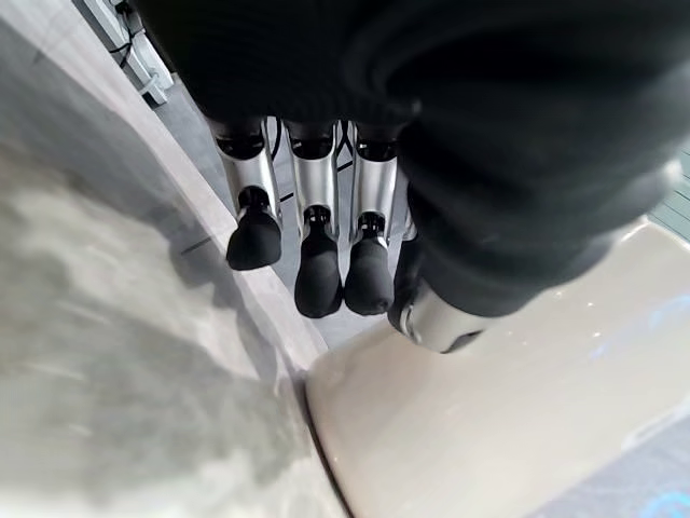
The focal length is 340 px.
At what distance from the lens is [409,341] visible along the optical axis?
121 mm

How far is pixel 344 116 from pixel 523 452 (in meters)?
0.10

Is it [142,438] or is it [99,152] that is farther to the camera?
[99,152]

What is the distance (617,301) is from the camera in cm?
11.0

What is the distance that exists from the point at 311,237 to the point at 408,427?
85mm

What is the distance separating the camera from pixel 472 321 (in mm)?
78

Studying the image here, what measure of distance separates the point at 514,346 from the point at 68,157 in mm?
125

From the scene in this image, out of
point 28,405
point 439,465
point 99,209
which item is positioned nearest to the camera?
point 28,405

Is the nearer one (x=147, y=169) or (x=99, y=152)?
(x=99, y=152)

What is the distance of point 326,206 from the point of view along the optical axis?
0.15 metres

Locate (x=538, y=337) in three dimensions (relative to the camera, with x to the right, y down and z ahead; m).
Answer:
(0.061, 0.019, 0.111)

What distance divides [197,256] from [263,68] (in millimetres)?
67

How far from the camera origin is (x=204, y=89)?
0.233 feet

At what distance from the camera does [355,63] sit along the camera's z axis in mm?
56

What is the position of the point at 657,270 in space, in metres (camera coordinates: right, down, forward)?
(0.104, -0.003, 0.115)

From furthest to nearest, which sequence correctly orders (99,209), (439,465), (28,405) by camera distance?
(439,465) > (99,209) > (28,405)

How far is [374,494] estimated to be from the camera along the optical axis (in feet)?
0.31

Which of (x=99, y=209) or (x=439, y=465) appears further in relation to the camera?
(x=439, y=465)

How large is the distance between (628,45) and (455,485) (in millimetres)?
103

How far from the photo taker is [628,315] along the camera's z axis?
0.11 metres

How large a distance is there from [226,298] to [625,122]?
111 millimetres

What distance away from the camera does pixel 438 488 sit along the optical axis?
9.6 cm

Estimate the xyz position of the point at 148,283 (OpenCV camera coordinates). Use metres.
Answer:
(-0.040, 0.001, 0.066)
